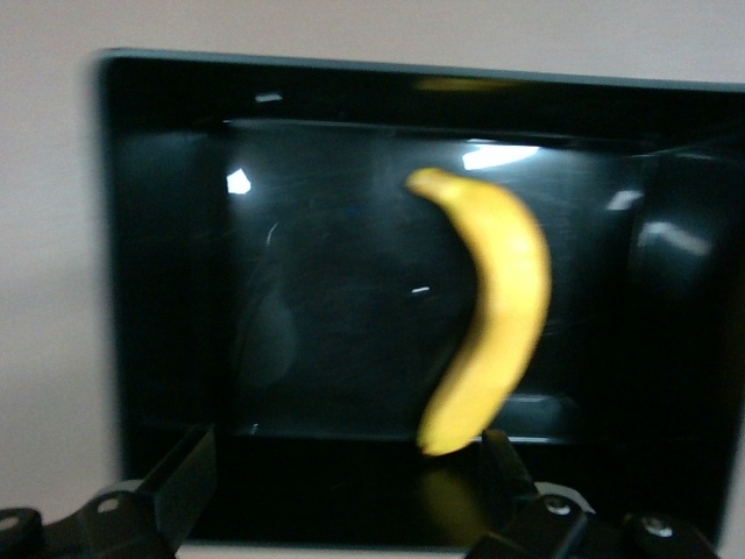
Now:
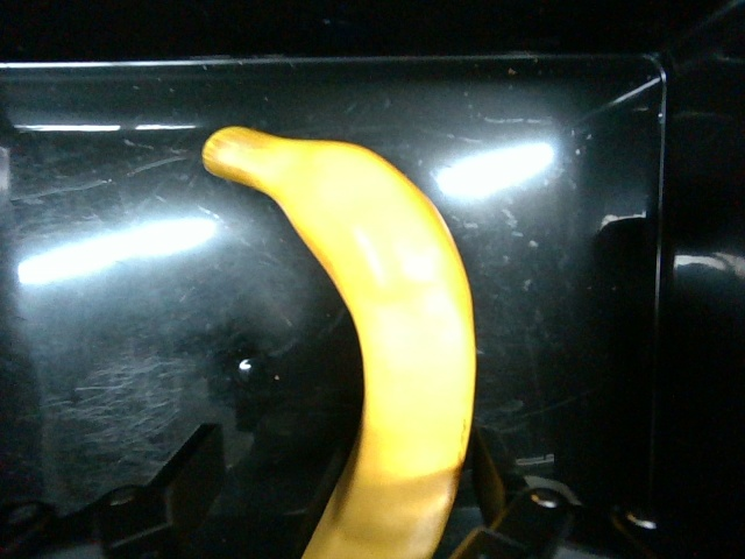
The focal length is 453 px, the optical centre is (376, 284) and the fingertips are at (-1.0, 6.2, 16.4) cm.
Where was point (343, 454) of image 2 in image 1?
[460, 334]
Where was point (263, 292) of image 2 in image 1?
[424, 249]
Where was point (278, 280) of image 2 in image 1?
[433, 243]
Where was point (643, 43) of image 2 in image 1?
[643, 135]
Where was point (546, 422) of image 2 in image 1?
[570, 331]
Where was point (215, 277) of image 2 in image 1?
[399, 239]
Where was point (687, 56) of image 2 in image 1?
[673, 144]
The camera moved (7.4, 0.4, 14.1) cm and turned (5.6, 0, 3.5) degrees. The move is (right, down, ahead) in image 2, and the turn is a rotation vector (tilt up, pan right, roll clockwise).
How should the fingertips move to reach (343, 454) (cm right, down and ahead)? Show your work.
Same point in image 1: (460, 334)
Lens distortion: small
With the camera's turn undone = (460, 334) rotated by (-5.6, 0, -3.5) degrees = (466, 374)
Shift in x = 466 - 343 = 123 px
Pixels from centre = 466 - 376 = 90 px
Depth = (focal length * move right - pixels from centre * move ahead) / shift = (453 * 7.4 - 90 * 14.1) / 123 = (3352.2 - 1269) / 123 = 2083.2 / 123 = 16.9 cm
Right of the camera = (x - centre x) * depth / focal length = (343 - 376) * 16.9 / 453 = -1.2 cm
Down from the camera = (y - centre y) * depth / focal length = (454 - 284) * 16.9 / 453 = 6.3 cm
From the fingertips = (right, down, depth) - fingertips = (-1.2, 6.3, 16.9) - (-1.0, 6.2, 16.4) = (-0.2, 0.1, 0.5) cm
Between the fingers? yes
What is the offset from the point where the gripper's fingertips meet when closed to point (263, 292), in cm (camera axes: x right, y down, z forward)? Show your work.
Same point in image 1: (424, 249)
Lens distortion: small
With the camera's turn undone = (424, 249) rotated by (-5.6, 0, -3.5) degrees = (423, 290)
Shift in x = 423 - 263 = 160 px
Pixels from centre = 423 - 376 = 47 px
Depth = (focal length * move right - pixels from centre * move ahead) / shift = (453 * 7.4 - 47 * 14.1) / 160 = (3352.2 - 662.7) / 160 = 2689.5 / 160 = 16.8 cm
Right of the camera = (x - centre x) * depth / focal length = (263 - 376) * 16.8 / 453 = -4.2 cm
Down from the camera = (y - centre y) * depth / focal length = (292 - 284) * 16.8 / 453 = 0.3 cm
From the fingertips = (right, down, depth) - fingertips = (-4.2, 0.3, 16.8) - (-1.0, 6.2, 16.4) = (-3.2, -5.9, 0.4) cm
Between the fingers? no
